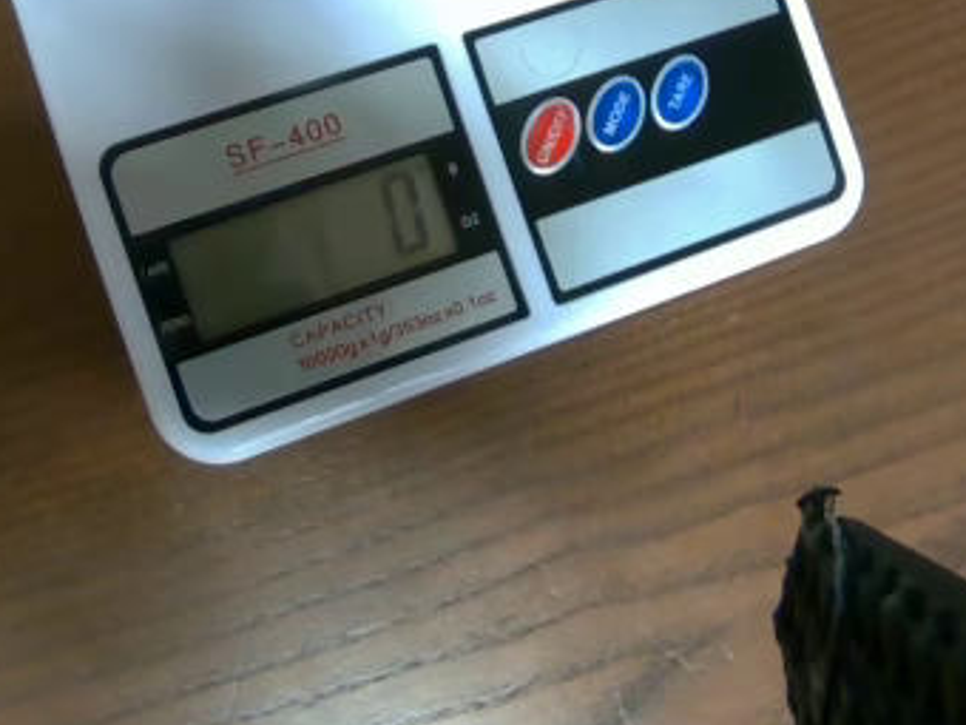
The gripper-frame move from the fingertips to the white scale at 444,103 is 0.018 m right, 0.018 m up and 0.100 m forward.
